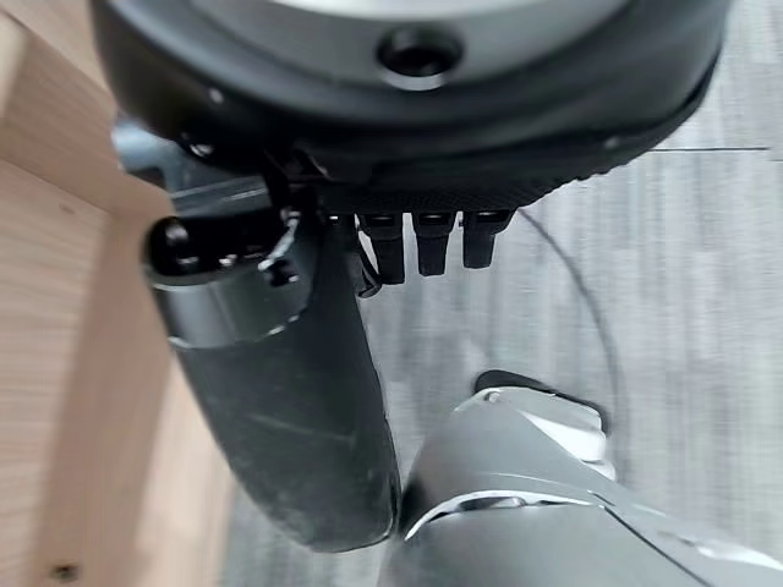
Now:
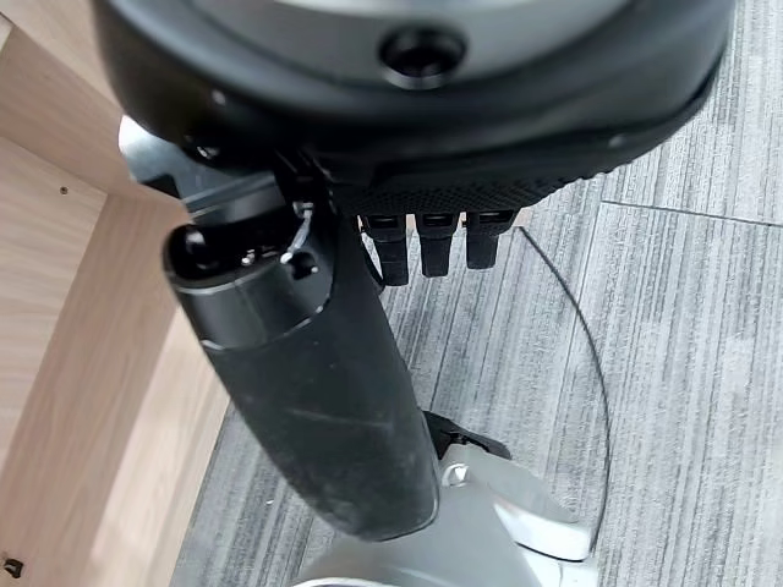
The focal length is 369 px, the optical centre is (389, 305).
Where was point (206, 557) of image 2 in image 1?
[246, 533]
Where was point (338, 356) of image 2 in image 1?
on the gripper
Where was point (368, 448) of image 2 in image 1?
on the gripper
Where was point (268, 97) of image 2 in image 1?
on the gripper
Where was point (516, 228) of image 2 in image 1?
hidden
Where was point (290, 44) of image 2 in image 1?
on the gripper
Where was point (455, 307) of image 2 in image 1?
hidden
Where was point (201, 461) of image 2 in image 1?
hidden
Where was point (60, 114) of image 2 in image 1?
[68, 121]
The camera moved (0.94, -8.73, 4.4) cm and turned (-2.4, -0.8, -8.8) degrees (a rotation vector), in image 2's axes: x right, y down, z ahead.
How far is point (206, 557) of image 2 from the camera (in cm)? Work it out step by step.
In image 1: (246, 533)
Lens distortion: small
Corrected for the turn = (246, 533) rotated by (2.4, 0.8, 8.8) degrees = (224, 488)
Disparity in y = 488 - 557 = -69 px
Pixels from centre = 488 - 305 = 183 px
Depth = (focal length · move down - pixels from centre · move ahead) / disparity = (369 · (-8.73) - 183 · 4.4) / (-69) = (-3221.37 - 805.2) / (-69) = -4026.57 / (-69) = 58.4 cm
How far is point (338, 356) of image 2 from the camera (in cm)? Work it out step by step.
In image 1: it moves with the camera, so can't triangulate
Depth by eye ≈ 7.2 cm
